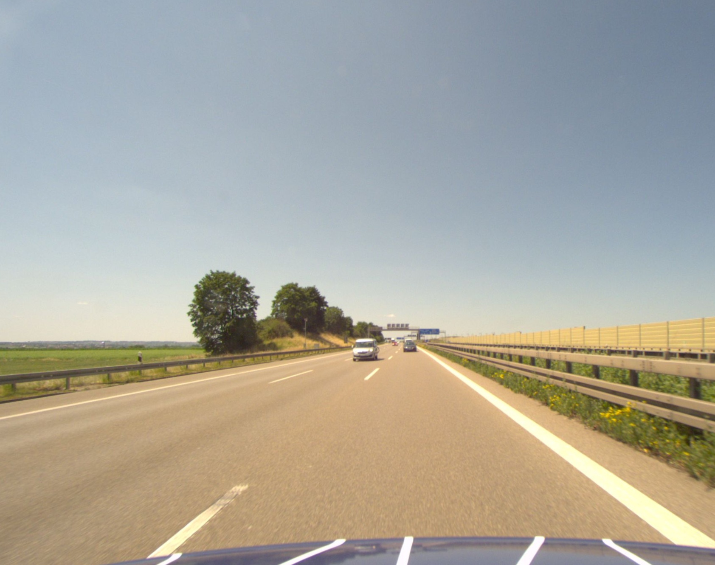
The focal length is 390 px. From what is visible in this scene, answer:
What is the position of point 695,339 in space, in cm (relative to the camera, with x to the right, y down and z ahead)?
(3304, 532, 3341)

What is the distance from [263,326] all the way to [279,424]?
209 ft

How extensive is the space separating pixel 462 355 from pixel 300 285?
2442 inches

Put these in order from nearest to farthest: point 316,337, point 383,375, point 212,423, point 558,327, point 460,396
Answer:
point 212,423
point 460,396
point 383,375
point 558,327
point 316,337

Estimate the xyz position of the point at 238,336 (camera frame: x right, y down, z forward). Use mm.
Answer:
(-17259, 8265, 59408)

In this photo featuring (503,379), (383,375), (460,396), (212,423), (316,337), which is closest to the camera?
(212,423)

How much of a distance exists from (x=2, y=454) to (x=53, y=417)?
419cm

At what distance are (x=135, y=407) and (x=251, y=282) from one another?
5236cm

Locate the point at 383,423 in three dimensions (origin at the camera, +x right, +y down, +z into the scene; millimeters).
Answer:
(534, 2842, 7498)

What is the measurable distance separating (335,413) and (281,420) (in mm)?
1238

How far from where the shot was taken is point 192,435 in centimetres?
741

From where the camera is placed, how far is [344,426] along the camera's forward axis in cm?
741

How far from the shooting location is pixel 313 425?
771cm

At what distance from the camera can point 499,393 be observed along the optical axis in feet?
34.7

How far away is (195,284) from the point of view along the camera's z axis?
201ft

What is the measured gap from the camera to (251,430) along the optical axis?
7.50 metres

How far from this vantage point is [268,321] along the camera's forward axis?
72191 millimetres

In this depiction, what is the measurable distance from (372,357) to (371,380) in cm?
1470

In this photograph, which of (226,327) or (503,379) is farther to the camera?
(226,327)

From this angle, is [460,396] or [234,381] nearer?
[460,396]

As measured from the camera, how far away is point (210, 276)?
6169 cm

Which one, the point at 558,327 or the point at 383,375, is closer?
the point at 383,375

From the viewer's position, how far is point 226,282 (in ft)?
199
